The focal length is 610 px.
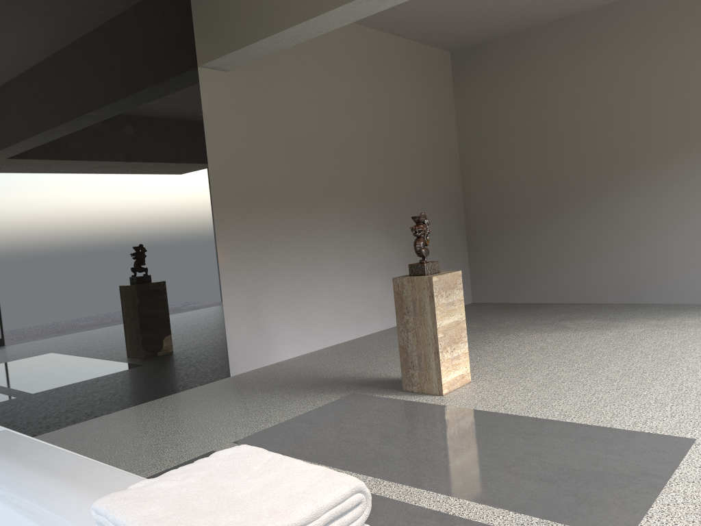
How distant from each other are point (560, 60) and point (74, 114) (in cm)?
485

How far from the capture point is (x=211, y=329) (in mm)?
4459

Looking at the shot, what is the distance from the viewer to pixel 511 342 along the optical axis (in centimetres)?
481

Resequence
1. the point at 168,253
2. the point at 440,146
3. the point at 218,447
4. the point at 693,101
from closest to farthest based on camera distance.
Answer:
the point at 218,447
the point at 168,253
the point at 693,101
the point at 440,146

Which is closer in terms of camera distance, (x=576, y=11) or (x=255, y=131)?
(x=255, y=131)

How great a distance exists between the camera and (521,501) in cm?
213

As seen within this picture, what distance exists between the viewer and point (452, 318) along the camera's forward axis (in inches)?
143

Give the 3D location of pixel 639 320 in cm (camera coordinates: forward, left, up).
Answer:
(523, -249, -55)

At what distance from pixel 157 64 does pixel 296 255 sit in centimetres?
184

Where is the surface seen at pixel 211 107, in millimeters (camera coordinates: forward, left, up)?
(4543, 1043, 1115)

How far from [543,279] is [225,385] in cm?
393

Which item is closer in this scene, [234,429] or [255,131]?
[234,429]

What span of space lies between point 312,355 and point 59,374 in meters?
2.03

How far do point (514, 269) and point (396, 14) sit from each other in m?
3.08

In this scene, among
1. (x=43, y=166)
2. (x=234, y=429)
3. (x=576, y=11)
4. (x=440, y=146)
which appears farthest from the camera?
(x=440, y=146)

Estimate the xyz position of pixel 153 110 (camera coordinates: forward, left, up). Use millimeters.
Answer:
(4171, 1357, 1005)

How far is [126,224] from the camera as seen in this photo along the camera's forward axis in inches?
157

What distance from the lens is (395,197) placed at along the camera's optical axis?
6246 millimetres

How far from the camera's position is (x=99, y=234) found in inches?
151

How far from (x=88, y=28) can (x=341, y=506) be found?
3851 millimetres

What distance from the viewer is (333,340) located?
5446 millimetres

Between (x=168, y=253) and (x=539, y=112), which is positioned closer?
(x=168, y=253)

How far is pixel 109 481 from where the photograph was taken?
52.8 inches
